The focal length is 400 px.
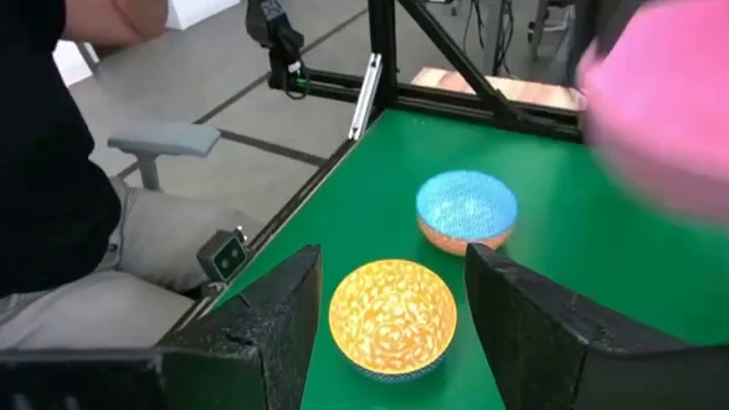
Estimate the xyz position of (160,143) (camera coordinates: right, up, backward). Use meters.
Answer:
(-0.459, 0.139, -0.909)

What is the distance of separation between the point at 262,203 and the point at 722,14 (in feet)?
6.173

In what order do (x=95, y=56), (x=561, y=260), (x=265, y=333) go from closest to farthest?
(x=265, y=333) → (x=561, y=260) → (x=95, y=56)

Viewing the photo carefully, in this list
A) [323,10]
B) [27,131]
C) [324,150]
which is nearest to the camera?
[27,131]

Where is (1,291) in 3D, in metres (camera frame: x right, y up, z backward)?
(-0.561, -0.133, -0.624)

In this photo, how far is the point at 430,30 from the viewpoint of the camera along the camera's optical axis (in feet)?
2.126

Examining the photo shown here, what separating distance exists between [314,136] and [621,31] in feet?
7.265

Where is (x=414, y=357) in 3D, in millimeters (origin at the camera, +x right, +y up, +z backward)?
(48, -148, -397)

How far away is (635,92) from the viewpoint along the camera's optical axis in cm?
24.5

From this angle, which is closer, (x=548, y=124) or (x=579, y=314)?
(x=579, y=314)

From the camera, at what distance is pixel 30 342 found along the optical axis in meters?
0.633

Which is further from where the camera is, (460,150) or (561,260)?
(460,150)

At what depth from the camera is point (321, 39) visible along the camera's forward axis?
3.481 m

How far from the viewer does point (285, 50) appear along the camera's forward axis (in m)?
0.825

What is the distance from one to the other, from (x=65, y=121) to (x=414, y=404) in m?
0.674

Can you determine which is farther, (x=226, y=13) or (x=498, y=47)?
(x=226, y=13)

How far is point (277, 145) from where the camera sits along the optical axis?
233.3cm

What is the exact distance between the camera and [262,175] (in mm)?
2141

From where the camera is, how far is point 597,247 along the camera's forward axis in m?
0.487

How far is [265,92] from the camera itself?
2.865 meters

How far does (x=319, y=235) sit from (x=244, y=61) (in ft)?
10.497

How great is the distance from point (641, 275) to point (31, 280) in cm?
86.6

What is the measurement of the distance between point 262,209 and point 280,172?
0.289 metres
